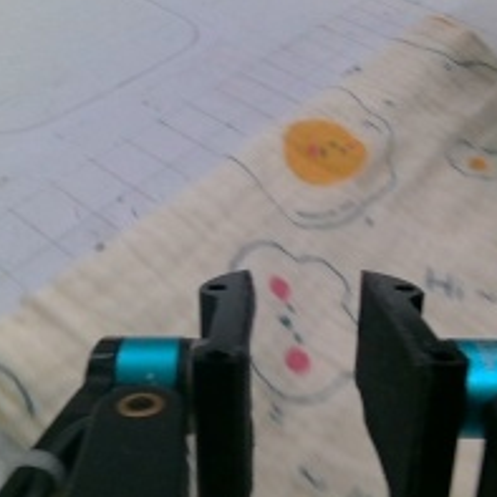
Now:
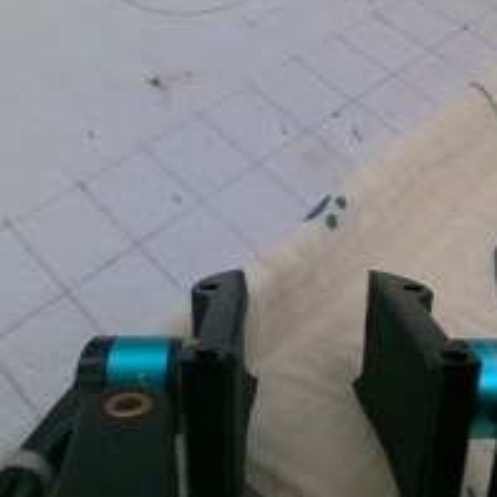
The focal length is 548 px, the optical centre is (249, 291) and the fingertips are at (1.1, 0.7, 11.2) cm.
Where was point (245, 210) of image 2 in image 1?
[41, 278]
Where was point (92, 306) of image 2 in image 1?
out of view
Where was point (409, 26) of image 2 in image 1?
[185, 128]
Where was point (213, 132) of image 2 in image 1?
[20, 222]
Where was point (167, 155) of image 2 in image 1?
out of view
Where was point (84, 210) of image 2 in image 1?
out of view
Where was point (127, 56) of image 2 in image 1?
out of view
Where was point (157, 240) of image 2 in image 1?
out of view
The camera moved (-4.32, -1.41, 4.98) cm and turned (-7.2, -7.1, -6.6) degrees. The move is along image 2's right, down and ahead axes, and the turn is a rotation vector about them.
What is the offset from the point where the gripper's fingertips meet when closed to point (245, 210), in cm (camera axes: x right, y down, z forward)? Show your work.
Same point in image 1: (41, 278)
Lens distortion: small
Without the rotation = (41, 278) rotated by (7.2, 7.1, 6.6) degrees = (120, 191)
Shift in x = 120 - 245 = -125 px
Pixels from centre = 120 - 249 = -129 px
Depth = (focal length * move right - pixels from centre * move ahead) / shift = (548 * (-4.32) - (-129) * 4.98) / (-125) = (-2367.36 - (-642.42)) / (-125) = -1724.94 / (-125) = 13.8 cm
Right of the camera = (x - centre x) * depth / focal length = (245 - 249) * 13.8 / 548 = -0.1 cm
Down from the camera = (y - centre y) * depth / focal length = (210 - 291) * 13.8 / 548 = -2.0 cm
From the fingertips = (right, down, depth) - fingertips = (-0.1, -2.0, 13.8) - (1.1, 0.7, 11.2) = (-1.2, -2.7, 2.6) cm
Would closing now pinch that exact spot? no
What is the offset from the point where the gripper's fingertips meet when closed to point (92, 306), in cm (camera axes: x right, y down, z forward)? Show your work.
Same point in image 1: out of view, so can't triangulate
Depth: about 11.9 cm
Right of the camera = (x - centre x) * depth / focal length = (92 - 249) * 11.9 / 548 = -3.4 cm
Down from the camera = (y - centre y) * depth / focal length = (306 - 291) * 11.9 / 548 = 0.3 cm
From the fingertips = (right, down, depth) - fingertips = (-3.4, 0.3, 11.9) - (1.1, 0.7, 11.2) = (-4.5, -0.4, 0.7) cm
Would closing now pinch that exact spot? maybe
